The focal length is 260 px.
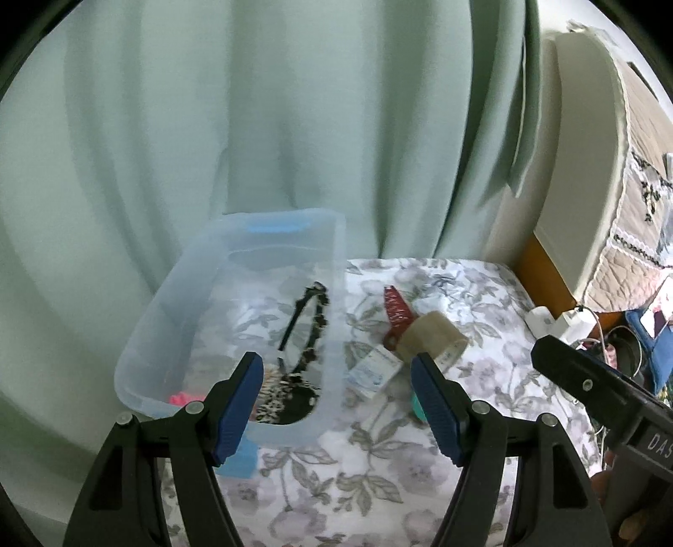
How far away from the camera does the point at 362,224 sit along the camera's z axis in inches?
17.68

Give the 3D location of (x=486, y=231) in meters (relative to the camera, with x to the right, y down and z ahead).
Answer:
(0.307, -0.115, 0.449)

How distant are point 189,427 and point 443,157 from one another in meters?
0.40

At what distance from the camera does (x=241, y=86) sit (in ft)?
0.83

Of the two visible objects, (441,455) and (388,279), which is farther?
(388,279)

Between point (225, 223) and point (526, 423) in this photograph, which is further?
point (225, 223)

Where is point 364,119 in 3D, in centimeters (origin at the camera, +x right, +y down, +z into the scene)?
(4.4, -24.6, 31.8)

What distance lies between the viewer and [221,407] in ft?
0.24

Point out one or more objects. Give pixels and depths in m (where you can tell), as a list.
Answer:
- floral cloth (357,497): 0.216 m
- hairbrush (290,399): 0.274 m
- brown tape roll (432,341): 0.280 m
- red clip (396,309): 0.353 m
- small white box (374,373): 0.309 m
- black headband (308,324)

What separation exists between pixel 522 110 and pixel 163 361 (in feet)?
1.94

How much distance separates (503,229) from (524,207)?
7.1cm

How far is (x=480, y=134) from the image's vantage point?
28.9 centimetres

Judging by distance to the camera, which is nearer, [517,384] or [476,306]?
[517,384]

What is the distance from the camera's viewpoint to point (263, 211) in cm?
41.0

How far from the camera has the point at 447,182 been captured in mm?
353

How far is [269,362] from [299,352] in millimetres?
45

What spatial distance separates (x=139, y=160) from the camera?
25.7 centimetres

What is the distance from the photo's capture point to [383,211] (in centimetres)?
42.7
